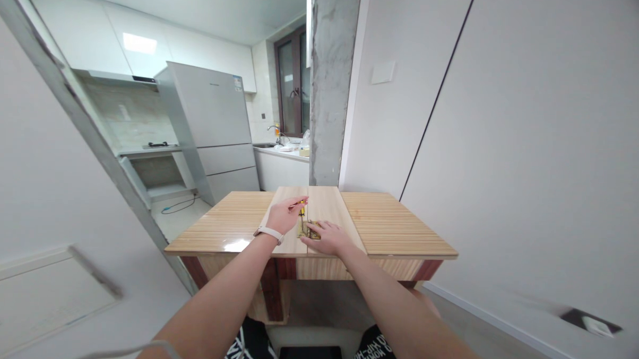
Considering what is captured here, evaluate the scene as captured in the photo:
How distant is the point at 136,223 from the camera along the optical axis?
1.423 ft

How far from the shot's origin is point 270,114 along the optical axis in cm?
227.3

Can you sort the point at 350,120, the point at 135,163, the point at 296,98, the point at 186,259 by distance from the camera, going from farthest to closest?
1. the point at 135,163
2. the point at 296,98
3. the point at 350,120
4. the point at 186,259

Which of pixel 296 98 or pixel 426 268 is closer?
pixel 426 268

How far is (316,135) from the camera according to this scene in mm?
1049

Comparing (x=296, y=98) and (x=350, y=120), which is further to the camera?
(x=296, y=98)

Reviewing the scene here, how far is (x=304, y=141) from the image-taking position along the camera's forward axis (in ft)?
5.406

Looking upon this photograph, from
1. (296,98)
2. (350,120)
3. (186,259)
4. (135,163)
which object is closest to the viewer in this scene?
(186,259)

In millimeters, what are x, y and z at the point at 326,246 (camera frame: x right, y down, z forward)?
(19, 239, 446)

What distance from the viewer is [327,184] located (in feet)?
3.817

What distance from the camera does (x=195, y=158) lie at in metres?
1.505

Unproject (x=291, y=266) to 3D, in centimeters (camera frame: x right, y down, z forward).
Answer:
(-8.9, 37.0, 52.1)

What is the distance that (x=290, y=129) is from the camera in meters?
2.309

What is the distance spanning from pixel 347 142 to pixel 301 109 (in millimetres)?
1341

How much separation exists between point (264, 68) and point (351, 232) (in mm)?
2631

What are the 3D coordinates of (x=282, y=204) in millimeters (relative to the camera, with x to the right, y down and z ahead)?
(-91, 83, 401)

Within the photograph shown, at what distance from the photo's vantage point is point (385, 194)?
38.05 inches

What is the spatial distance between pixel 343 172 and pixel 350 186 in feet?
0.400

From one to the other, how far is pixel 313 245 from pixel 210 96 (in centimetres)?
163.6

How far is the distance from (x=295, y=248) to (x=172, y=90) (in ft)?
5.381

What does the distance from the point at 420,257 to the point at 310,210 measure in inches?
15.91

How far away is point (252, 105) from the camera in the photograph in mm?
2469

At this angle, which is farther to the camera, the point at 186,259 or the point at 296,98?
the point at 296,98
